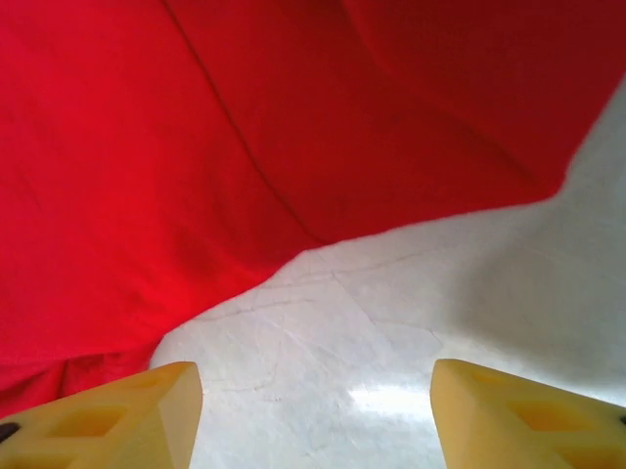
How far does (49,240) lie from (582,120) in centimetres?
19.7

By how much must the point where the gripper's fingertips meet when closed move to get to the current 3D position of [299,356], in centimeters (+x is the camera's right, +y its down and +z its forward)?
(-0.5, 0.7, 4.2)

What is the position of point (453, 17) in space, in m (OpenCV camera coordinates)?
(0.032, -0.048, 0.084)

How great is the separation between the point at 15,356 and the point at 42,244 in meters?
0.068

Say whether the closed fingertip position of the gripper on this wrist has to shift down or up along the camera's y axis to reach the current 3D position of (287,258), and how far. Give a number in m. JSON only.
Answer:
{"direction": "up", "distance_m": 0.028}

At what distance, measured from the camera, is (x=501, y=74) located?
0.083 meters

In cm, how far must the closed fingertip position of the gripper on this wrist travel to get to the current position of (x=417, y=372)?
3.8

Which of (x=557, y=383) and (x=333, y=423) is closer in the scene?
(x=557, y=383)

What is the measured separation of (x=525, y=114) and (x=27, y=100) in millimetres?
180

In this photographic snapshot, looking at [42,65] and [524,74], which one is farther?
[42,65]

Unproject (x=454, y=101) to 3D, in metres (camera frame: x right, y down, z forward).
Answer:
(0.034, -0.031, 0.089)

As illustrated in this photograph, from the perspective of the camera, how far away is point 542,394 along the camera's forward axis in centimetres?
7.1

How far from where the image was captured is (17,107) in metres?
0.159

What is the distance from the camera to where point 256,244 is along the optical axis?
125 millimetres

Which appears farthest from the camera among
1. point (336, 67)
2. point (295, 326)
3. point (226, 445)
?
point (226, 445)

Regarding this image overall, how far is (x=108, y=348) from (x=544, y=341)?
0.167 metres

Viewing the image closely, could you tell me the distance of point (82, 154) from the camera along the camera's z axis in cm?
15.1

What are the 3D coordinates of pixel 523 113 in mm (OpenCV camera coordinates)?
(47, -27, 83)

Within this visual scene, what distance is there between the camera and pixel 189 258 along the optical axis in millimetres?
137

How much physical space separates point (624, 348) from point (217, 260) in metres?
0.114

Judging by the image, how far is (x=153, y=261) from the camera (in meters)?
0.144

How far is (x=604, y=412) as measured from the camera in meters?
0.064

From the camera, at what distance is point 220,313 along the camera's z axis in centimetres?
14.8

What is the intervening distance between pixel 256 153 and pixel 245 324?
2.52 inches

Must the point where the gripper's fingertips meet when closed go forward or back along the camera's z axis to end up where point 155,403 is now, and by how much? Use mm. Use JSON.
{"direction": "back", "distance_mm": 22}

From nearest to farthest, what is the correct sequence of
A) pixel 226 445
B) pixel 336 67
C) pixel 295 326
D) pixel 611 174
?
pixel 611 174 → pixel 336 67 → pixel 295 326 → pixel 226 445

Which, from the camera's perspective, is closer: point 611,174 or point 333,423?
point 611,174
